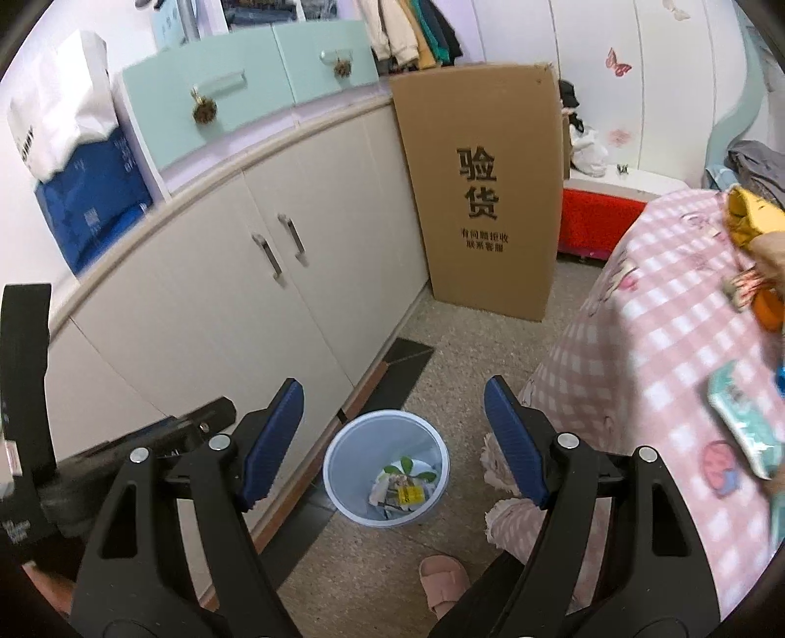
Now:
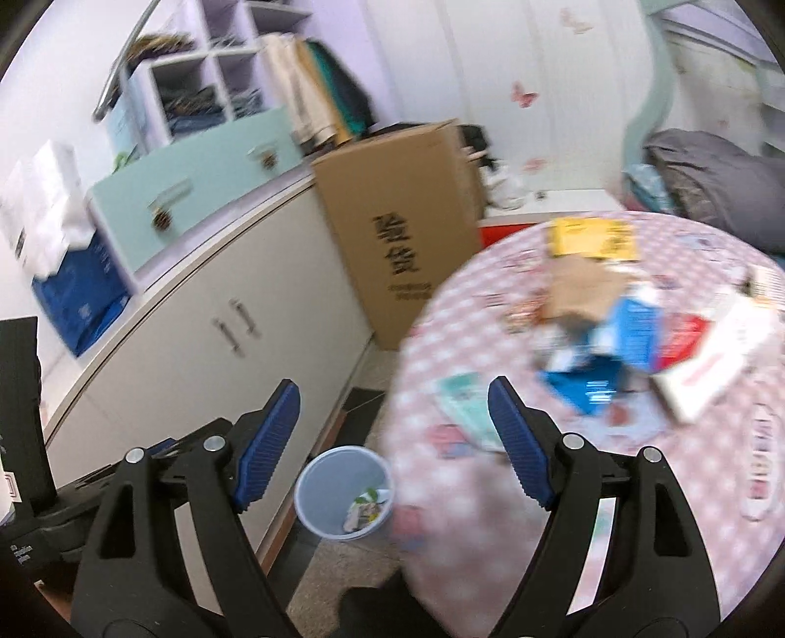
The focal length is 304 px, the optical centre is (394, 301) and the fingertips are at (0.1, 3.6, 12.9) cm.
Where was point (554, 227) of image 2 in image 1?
[732, 194]
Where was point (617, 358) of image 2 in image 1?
out of view
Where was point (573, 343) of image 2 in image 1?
out of view
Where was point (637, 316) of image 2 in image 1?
out of view
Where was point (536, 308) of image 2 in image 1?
[757, 283]
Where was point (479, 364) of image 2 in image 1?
[723, 348]
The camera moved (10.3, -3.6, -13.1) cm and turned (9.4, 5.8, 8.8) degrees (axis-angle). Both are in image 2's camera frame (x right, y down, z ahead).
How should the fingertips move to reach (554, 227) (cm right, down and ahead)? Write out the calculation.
Same point in image 1: (732, 194)
Lens distortion: too large to triangulate
Depth ≈ 29.0 cm
Right of the camera ≈ 17.4 cm
Down from the camera ≈ -8.1 cm
From the fingertips = (right, down, depth) - fingertips = (17.4, -8.1, 29.0) - (0.1, 3.6, 12.9) = (17.3, -11.7, 16.1) cm
Between the fingers? no
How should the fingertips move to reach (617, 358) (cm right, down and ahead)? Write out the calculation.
Same point in image 1: out of view, so can't triangulate
Depth ≈ 14.8 cm
Right of the camera ≈ 13.9 cm
Down from the camera ≈ 3.5 cm
From the fingertips = (right, down, depth) - fingertips = (13.9, 3.5, 14.8) - (0.1, 3.6, 12.9) = (13.8, -0.1, 1.9) cm
Between the fingers? no
